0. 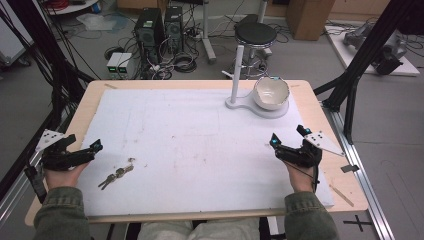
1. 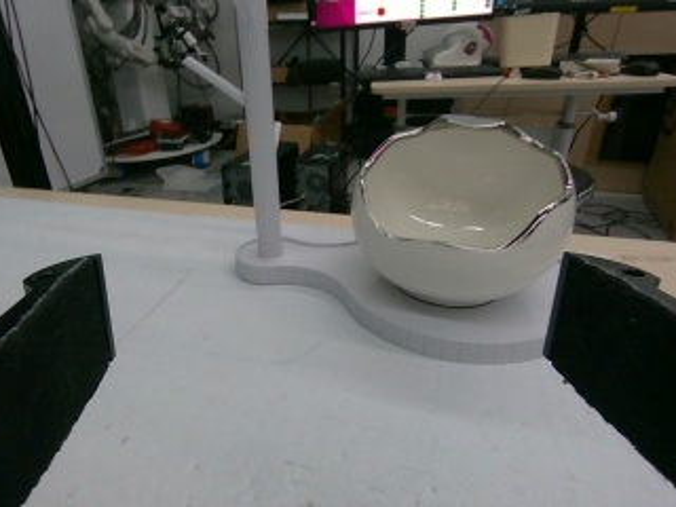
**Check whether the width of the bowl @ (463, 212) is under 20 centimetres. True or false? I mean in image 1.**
true

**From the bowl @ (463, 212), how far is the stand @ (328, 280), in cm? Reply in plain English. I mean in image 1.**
In the real scene, the bowl @ (463, 212) and the stand @ (328, 280) are separated by 10.6 centimetres, point to point.

